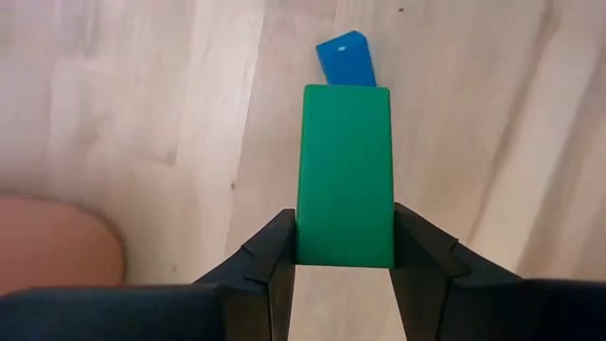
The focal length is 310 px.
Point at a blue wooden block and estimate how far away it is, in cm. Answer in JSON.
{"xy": [345, 58], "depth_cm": 19.6}
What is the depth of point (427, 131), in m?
0.224
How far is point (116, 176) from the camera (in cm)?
22.9
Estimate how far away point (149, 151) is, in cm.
22.5
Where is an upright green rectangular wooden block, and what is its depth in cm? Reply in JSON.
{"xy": [345, 175], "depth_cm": 9.4}
